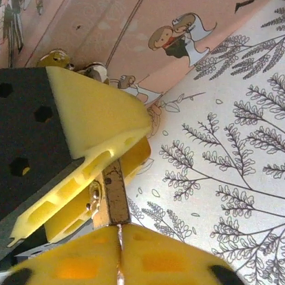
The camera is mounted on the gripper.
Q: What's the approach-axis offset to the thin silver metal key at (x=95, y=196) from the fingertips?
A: About 12mm
